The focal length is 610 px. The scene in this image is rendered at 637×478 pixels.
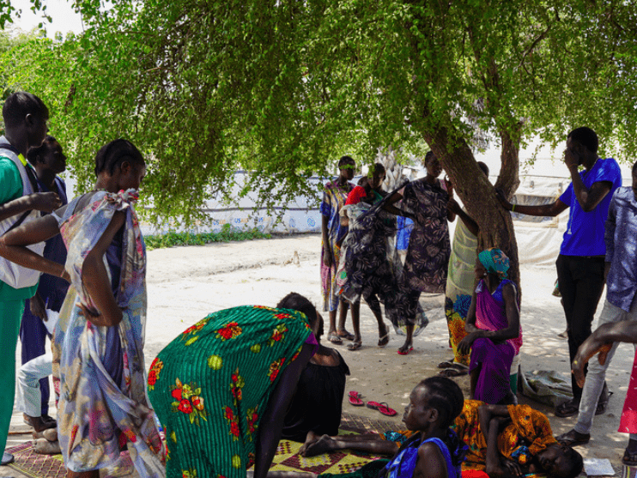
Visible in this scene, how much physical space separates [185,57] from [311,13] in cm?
106

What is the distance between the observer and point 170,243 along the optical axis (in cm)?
1633

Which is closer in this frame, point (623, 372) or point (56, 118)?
point (56, 118)

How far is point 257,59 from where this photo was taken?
4.10 meters

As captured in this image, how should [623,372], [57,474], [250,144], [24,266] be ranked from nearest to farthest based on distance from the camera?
[24,266] → [57,474] → [250,144] → [623,372]

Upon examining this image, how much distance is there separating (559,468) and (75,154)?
419 centimetres

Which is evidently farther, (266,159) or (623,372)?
(623,372)

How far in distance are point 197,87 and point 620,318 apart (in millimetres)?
3655

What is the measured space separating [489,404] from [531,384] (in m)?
1.20

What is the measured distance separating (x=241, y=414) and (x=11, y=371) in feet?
5.61

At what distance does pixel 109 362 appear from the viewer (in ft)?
9.67

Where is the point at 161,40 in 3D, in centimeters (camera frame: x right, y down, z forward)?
(-121, -154, 467)

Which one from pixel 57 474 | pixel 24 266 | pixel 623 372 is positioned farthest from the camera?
pixel 623 372

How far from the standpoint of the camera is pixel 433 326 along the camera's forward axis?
8508mm

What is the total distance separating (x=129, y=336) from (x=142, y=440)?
526 mm

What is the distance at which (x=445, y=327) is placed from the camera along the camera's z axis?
8414 millimetres

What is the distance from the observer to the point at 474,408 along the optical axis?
4275 millimetres

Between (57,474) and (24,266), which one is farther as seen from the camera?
(57,474)

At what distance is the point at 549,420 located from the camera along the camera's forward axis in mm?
5172

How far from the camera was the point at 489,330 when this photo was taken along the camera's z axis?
480 cm

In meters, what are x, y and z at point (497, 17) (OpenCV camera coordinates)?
(1.21, -1.50, 4.07)

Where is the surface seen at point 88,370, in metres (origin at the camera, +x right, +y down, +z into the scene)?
(-1.09, 0.62, 2.91)

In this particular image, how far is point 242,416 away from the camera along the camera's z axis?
8.30ft
